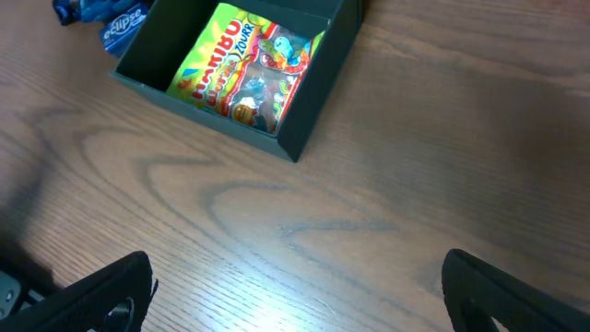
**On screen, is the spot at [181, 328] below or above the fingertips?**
Below

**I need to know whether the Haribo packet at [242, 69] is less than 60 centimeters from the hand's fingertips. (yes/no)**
Yes

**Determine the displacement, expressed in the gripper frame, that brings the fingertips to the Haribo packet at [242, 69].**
Left: 5.8 centimeters, then up: 2.8 centimeters, then forward: 28.3 centimeters

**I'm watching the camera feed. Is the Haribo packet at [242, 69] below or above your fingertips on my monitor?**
Above

